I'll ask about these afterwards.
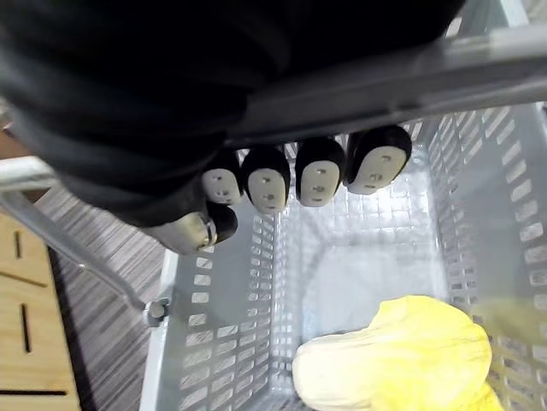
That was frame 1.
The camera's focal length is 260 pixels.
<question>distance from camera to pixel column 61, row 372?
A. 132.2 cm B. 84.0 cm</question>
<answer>B</answer>
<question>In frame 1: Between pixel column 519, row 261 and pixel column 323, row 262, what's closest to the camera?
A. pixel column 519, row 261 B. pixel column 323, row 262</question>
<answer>A</answer>
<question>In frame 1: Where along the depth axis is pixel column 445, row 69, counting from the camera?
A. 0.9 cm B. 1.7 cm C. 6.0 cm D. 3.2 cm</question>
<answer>C</answer>
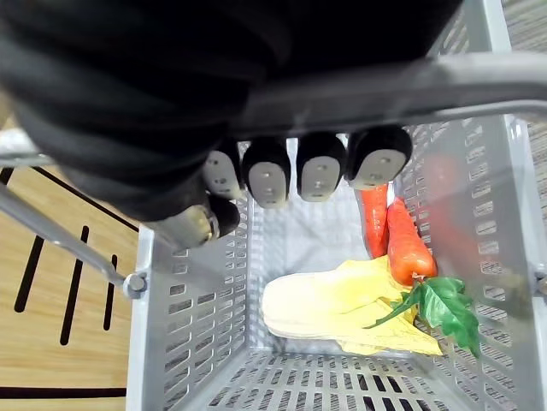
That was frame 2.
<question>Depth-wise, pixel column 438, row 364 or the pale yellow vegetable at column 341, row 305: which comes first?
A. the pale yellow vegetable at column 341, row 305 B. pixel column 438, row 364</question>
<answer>B</answer>
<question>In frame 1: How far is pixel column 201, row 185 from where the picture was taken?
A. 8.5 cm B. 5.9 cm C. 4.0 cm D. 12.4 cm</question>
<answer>A</answer>
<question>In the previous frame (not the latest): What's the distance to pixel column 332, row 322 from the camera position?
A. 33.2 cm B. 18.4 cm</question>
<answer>A</answer>
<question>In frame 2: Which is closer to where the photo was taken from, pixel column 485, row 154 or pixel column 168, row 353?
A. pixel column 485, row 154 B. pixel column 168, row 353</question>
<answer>A</answer>
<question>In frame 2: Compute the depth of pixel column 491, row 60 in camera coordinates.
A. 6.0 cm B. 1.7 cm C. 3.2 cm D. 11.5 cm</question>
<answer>A</answer>
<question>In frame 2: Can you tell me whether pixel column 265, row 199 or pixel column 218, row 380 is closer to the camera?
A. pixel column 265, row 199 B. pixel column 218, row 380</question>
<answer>A</answer>
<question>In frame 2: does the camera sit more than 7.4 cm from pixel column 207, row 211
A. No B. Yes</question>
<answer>B</answer>
